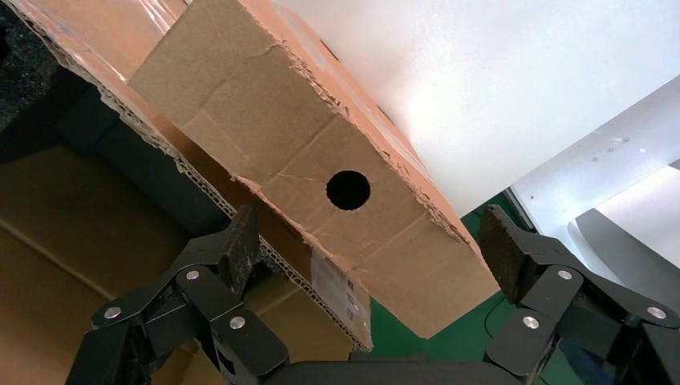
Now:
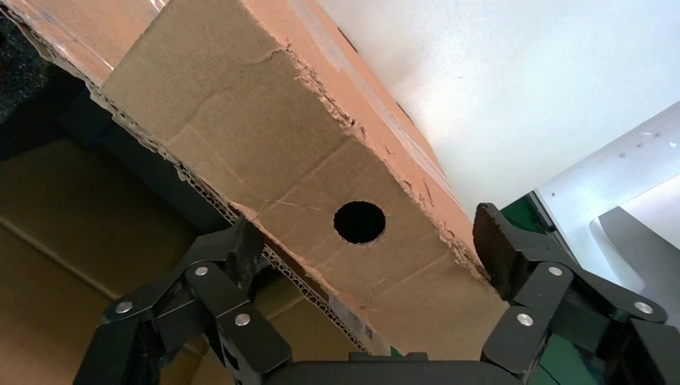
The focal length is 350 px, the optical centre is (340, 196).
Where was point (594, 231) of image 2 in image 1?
[572, 232]
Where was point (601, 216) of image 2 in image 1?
[577, 218]
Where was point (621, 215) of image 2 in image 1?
[597, 217]
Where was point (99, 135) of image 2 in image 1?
[94, 141]
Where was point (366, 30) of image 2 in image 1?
[348, 41]
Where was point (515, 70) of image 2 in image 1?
[484, 77]
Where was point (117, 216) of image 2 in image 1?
[111, 219]
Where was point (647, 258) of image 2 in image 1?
[622, 258]
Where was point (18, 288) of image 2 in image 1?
[16, 286]
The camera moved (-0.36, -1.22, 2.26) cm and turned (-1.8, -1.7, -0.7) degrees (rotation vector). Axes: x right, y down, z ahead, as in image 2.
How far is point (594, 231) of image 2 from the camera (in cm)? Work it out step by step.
Match in image 1: (572, 232)
Lens distortion: small
Without the rotation = (572, 232) rotated by (1.8, 1.7, 0.7) degrees = (586, 224)
Parallax in x = 586 - 594 = -8 px, too small to triangulate
Depth ≈ 82.4 cm
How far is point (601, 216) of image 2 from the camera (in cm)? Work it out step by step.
Match in image 1: (577, 218)
Lens distortion: small
Without the rotation = (577, 218) rotated by (1.8, 1.7, 0.7) degrees = (592, 210)
Parallax in x = 592 - 601 = -9 px, too small to triangulate
Depth ≈ 80.6 cm
